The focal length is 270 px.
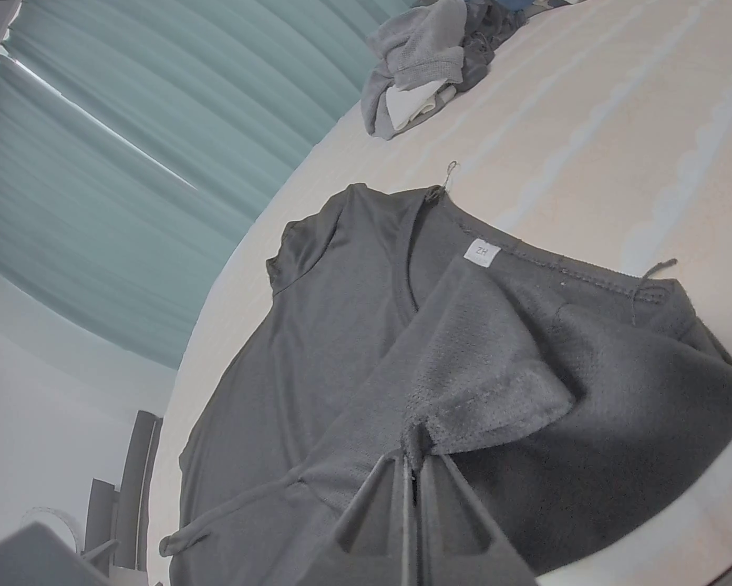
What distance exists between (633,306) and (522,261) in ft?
0.192

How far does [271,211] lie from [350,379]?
936 millimetres

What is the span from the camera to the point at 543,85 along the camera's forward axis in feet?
0.593

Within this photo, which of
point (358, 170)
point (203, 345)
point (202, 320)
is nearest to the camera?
point (358, 170)

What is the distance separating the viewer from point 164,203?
1464 mm

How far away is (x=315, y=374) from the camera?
212 mm

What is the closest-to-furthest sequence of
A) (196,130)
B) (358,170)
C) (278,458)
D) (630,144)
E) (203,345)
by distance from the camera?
(630,144) → (278,458) → (358,170) → (203,345) → (196,130)

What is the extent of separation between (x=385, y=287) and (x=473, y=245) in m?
0.070

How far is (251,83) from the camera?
1194 mm

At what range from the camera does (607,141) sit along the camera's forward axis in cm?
11.2

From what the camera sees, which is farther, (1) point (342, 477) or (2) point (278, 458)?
(2) point (278, 458)

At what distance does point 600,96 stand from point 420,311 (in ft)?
0.680

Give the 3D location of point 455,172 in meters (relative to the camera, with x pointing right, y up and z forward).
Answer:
(0.073, 0.102, 0.212)

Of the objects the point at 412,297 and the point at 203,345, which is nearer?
the point at 412,297

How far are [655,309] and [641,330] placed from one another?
0.037 ft

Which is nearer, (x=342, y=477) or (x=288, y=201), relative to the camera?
(x=342, y=477)

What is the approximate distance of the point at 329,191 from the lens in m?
0.463

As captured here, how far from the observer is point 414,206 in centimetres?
20.4

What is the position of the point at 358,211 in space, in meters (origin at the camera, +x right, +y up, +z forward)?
(-0.009, 0.084, 0.279)

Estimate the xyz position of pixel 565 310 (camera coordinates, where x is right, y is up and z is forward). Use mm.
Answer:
(76, -6, 87)

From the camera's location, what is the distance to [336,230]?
1.022 ft

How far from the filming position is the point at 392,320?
0.572ft

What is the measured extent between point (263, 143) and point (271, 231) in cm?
101.2
